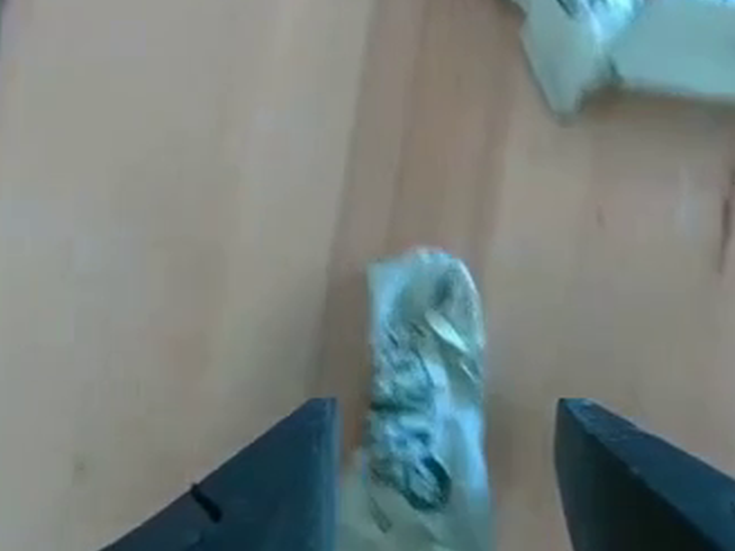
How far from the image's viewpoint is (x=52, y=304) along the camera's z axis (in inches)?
5.00

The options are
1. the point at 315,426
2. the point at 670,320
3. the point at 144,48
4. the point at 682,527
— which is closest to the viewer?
the point at 682,527

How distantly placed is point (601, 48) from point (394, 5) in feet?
0.121

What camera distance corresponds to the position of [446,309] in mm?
107

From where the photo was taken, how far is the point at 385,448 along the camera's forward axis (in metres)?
0.105

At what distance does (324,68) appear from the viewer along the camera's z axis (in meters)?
0.128

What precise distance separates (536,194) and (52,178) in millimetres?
84

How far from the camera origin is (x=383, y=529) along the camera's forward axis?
0.345 feet

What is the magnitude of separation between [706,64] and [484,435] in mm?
65

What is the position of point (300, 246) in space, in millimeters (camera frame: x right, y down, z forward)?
(-11, -5, 123)

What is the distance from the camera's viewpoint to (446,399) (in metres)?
0.105

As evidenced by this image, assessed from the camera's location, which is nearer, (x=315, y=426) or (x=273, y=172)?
(x=315, y=426)

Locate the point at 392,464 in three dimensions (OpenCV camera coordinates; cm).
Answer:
(0.4, 2.7, 10.4)

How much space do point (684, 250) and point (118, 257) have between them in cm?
9.4

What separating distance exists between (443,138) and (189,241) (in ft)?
0.152

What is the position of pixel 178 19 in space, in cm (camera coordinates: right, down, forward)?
(-3.3, -4.5, 13.3)

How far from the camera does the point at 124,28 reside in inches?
5.29

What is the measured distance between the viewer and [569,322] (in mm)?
115

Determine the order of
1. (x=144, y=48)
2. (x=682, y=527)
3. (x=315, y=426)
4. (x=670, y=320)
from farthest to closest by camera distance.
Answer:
(x=144, y=48), (x=670, y=320), (x=315, y=426), (x=682, y=527)

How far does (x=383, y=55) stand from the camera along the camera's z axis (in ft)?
0.416

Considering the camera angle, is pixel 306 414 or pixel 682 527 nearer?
pixel 682 527

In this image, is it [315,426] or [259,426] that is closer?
[315,426]

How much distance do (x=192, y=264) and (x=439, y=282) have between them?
0.044m
